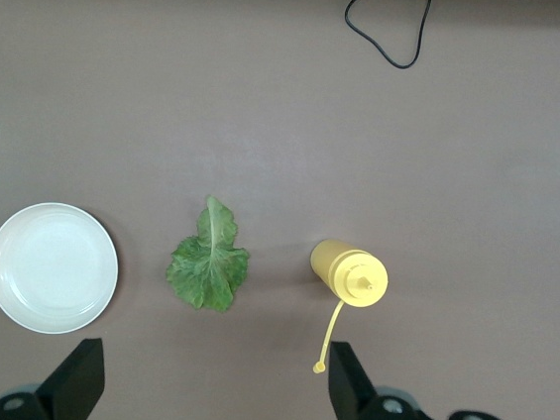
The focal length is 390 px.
Query: Tell me whether the jaws would still fall short of the lettuce leaf once pushed 9 in along their axis. Return a boolean.
Result: true
Query: does the gripper's pointing line pass within 2 in of the lettuce leaf
Return a boolean.
Result: false
Query: What is the projected distance from the fingertips to the yellow bottle along the approach direction? Answer in inches.
Result: 10.1 in
